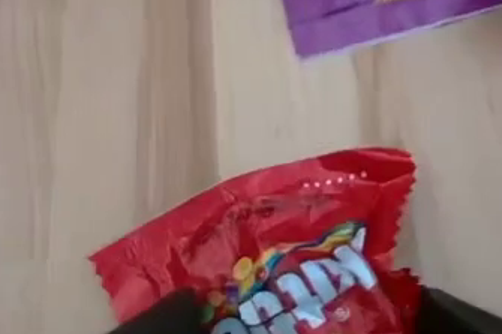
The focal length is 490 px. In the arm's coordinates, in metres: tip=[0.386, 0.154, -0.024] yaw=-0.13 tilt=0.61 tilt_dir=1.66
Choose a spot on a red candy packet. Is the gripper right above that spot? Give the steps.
Red candy packet: pixel (292, 271)
Going straight down, the gripper lands at: (310, 302)
Offset right in the picture ≈ -0.003 m
Offset up in the picture ≈ 0.005 m
Picture right, in the arm's axes = (cos(yaw), sin(yaw)) = (cos(-0.13), sin(-0.13)) = (0.992, -0.130)
Picture up, in the arm's axes = (-sin(yaw), cos(yaw)) = (0.130, 0.992)
Move = offset right × picture right + offset up × picture up = -0.003 × (0.992, -0.130) + 0.005 × (0.130, 0.992) = (-0.002, 0.005) m
Target = tip + move = (0.386, 0.154) + (-0.002, 0.005) = (0.384, 0.159) m
Distance to move = √((-0.002)² + 0.005²) = 0.005 m
Lined up (within 0.02 m)? 0.005 < 0.02, so yes
